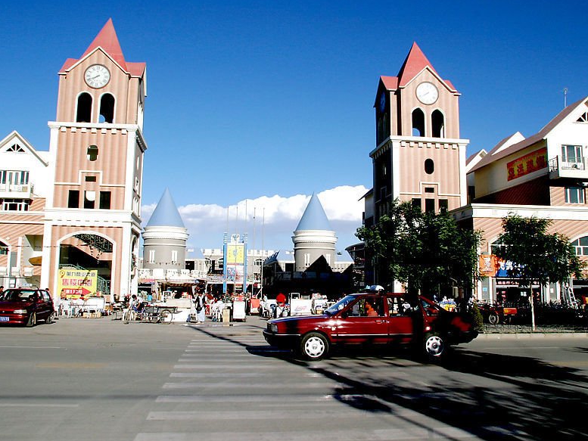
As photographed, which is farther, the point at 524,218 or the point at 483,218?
the point at 483,218

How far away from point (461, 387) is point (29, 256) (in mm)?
44543

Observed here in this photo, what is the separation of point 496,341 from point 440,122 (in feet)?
110

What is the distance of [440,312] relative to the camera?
46.5 feet

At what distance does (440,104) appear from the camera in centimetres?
4992

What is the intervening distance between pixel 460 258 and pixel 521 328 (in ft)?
15.0

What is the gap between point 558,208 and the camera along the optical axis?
41217 mm

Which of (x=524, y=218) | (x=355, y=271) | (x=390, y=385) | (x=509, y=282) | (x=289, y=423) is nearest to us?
(x=289, y=423)

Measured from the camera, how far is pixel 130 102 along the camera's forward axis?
157 ft

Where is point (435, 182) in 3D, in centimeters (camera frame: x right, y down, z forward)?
(1155, -309, 4854)

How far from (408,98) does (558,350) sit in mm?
35678

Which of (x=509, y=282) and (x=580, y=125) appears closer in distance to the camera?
(x=509, y=282)

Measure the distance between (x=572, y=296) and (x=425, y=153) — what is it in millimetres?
17005

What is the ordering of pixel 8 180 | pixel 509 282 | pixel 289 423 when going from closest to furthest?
pixel 289 423 < pixel 509 282 < pixel 8 180

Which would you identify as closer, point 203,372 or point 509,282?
point 203,372

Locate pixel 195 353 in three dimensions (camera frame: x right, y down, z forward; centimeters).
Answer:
(-245, 333, 1505)

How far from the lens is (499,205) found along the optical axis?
40.7 metres

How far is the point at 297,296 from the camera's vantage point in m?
51.3

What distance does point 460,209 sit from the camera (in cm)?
4265

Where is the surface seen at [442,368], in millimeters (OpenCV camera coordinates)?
(3122, 3102, 12599)

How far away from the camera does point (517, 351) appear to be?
1650cm

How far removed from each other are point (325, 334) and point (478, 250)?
27.6m

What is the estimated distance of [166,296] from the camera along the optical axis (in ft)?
165
